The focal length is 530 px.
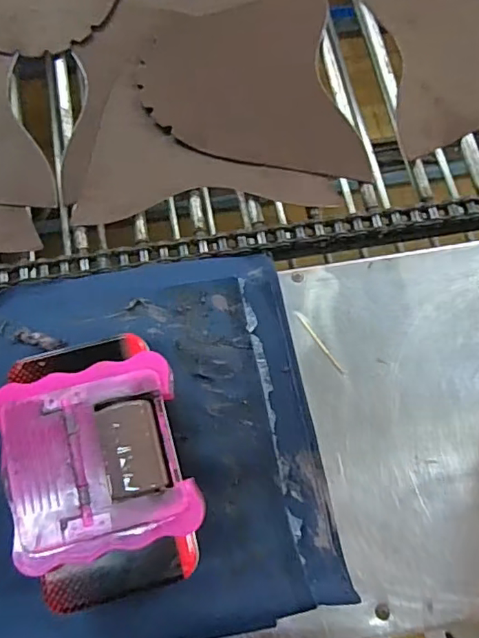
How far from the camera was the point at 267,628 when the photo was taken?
1.323 ft

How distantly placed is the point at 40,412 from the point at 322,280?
28.5 cm

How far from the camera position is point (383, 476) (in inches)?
17.69

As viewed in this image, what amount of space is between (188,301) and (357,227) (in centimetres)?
18.7

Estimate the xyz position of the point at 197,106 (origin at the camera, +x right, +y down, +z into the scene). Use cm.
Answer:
(-4.5, -22.0, 54.4)

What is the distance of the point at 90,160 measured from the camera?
0.515 m

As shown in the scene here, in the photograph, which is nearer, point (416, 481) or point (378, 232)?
point (416, 481)

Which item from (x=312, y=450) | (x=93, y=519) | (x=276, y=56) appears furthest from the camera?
(x=276, y=56)

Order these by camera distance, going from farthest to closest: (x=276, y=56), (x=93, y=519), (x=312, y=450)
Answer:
(x=276, y=56) > (x=312, y=450) > (x=93, y=519)

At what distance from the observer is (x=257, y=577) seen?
1.305 feet

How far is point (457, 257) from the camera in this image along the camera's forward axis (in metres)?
0.517

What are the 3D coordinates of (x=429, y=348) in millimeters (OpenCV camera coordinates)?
(162, 25, 485)

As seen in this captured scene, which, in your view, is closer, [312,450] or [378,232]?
[312,450]

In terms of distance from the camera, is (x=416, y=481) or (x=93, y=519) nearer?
(x=93, y=519)

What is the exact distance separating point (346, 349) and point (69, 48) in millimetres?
423

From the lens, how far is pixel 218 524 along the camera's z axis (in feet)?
1.337

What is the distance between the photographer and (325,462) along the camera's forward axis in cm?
44.7

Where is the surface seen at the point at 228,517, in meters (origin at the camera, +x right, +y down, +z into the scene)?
(-0.010, 0.151, 0.412)

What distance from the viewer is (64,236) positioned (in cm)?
49.5

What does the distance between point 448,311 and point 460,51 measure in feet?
0.964

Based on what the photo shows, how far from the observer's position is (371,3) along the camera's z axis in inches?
23.91

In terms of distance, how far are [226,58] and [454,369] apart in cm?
38.7

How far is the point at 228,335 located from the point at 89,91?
29.9cm
